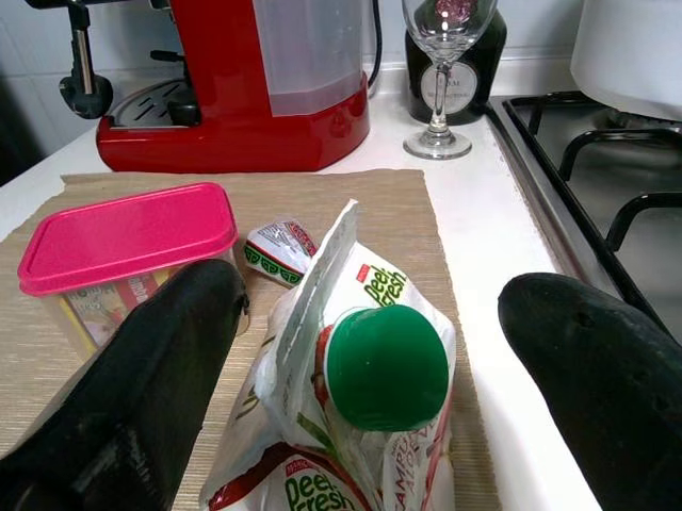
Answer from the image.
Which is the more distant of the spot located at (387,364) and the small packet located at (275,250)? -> The small packet.
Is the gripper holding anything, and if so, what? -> Nothing clearly; its fingers look open
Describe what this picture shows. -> Two dark gripper fingers reach over a kitchen counter with a green-capped food pouch, a pink-lidded container, a red coffee machine, a wine glass and a stove.
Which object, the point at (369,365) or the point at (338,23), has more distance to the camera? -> The point at (338,23).
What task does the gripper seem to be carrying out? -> Grasping an item on a kitchen counter
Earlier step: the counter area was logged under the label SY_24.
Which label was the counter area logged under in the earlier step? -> The counter area was logged under the label SY_24.
